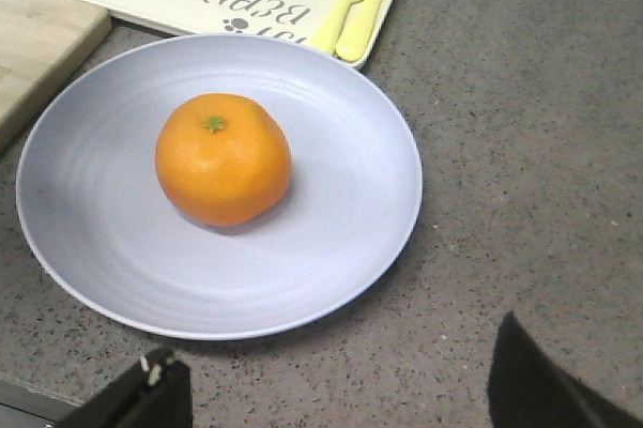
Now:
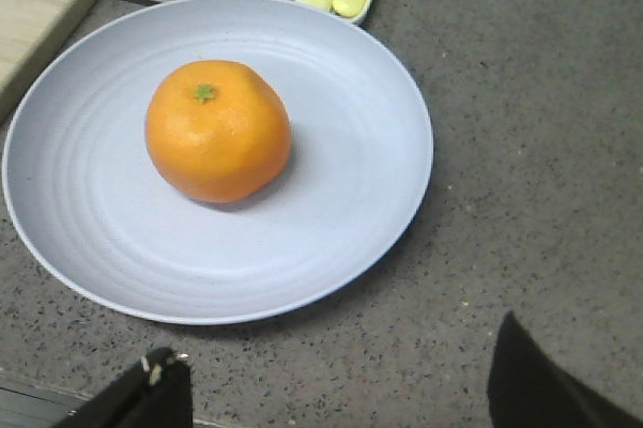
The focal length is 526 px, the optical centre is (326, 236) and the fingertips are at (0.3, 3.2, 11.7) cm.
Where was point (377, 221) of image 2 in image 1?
[366, 253]
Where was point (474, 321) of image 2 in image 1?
[451, 354]
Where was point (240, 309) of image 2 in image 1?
[231, 328]
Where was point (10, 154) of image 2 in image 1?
[24, 166]
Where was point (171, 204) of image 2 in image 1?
[174, 225]
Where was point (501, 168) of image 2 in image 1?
[483, 212]
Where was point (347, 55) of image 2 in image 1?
[346, 96]
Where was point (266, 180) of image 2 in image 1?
[266, 208]
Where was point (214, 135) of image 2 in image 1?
[221, 163]
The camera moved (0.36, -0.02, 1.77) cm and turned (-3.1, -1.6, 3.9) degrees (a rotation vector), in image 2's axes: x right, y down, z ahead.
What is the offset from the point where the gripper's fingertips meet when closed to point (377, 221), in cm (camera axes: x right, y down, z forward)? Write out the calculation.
Same point in image 1: (366, 253)
Lens distortion: small
Without the rotation = (366, 253) rotated by (3.1, 1.6, -3.9) degrees = (381, 221)
Parallax in x = 381 - 377 = 4 px, too small to triangulate
Estimated depth ≈ 28.0 cm
Right of the camera = (x - centre x) × depth / focal length = (377 - 326) × 28.0 / 526 = 2.7 cm
Down from the camera = (y - centre y) × depth / focal length = (221 - 236) × 28.0 / 526 = -0.8 cm
From the fingertips = (right, down, depth) - fingertips = (2.7, -0.8, 28.0) - (0.3, 3.2, 11.7) = (2.4, -4.0, 16.3) cm
Between the fingers? no
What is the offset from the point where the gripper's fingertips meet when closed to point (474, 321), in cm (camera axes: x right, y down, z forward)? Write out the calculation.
Same point in image 1: (451, 354)
Lens distortion: small
Without the rotation = (451, 354) rotated by (3.1, 1.6, -3.9) degrees = (472, 316)
Parallax in y = 316 - 321 = -5 px, too small to triangulate
Estimated depth ≈ 26.7 cm
Right of the camera = (x - centre x) × depth / focal length = (474 - 326) × 26.7 / 526 = 7.5 cm
Down from the camera = (y - centre y) × depth / focal length = (321 - 236) × 26.7 / 526 = 4.3 cm
From the fingertips = (right, down, depth) - fingertips = (7.5, 4.3, 26.7) - (0.3, 3.2, 11.7) = (7.2, 1.1, 15.0) cm
Between the fingers? no
